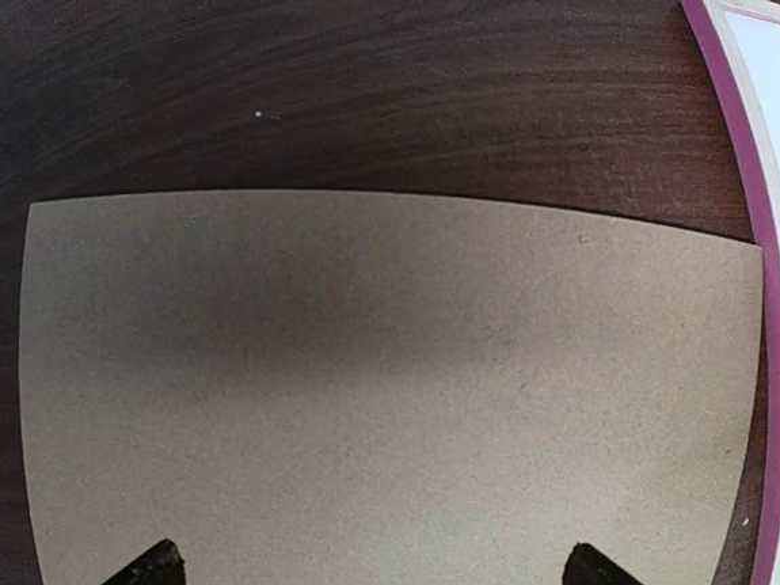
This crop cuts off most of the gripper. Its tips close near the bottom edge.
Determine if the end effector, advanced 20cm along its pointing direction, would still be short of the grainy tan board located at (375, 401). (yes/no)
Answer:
No.
